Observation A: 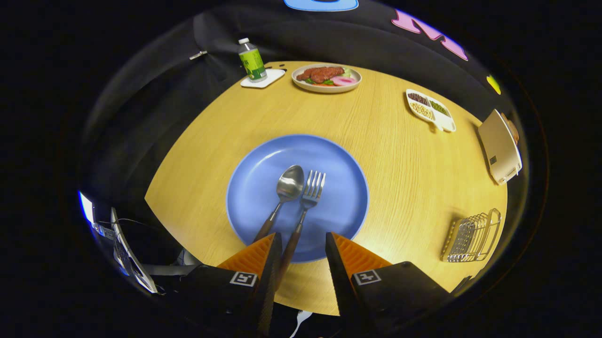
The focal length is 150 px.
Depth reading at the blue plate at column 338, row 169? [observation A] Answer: Approximately 233 millimeters
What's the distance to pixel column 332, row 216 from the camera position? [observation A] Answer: Approximately 207 millimeters
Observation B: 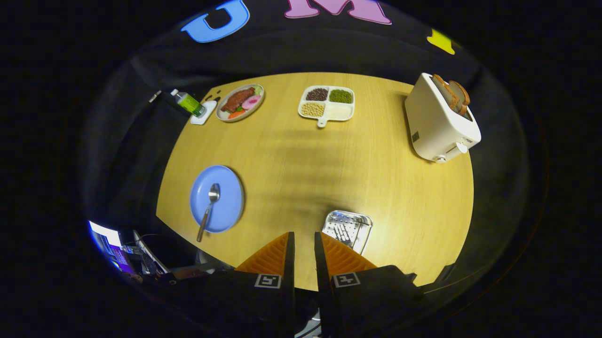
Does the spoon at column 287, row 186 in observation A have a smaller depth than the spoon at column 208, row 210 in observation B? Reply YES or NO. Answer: YES
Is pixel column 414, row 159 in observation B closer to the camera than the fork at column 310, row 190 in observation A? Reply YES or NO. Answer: NO
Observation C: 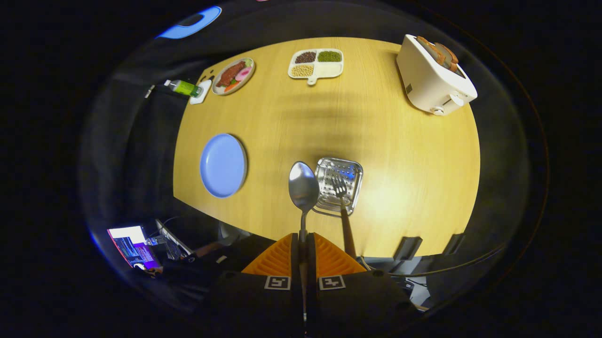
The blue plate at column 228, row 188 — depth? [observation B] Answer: Approximately 379 millimeters
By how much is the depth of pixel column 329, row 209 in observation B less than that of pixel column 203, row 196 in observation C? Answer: 163 millimeters
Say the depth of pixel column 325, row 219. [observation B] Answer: Approximately 312 millimeters
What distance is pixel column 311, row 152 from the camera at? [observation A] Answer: Approximately 255 millimeters
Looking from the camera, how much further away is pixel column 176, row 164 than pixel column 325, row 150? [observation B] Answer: Approximately 128 millimeters
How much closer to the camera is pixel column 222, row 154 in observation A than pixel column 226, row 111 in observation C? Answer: 137 millimeters
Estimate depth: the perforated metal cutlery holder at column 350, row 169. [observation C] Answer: Approximately 299 millimeters
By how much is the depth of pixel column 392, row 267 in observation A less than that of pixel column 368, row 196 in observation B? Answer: 241 millimeters
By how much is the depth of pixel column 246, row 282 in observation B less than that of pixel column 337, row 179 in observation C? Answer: 251 millimeters
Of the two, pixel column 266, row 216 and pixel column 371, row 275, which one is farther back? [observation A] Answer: Pixel column 266, row 216
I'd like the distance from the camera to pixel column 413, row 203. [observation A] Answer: Approximately 202 millimeters
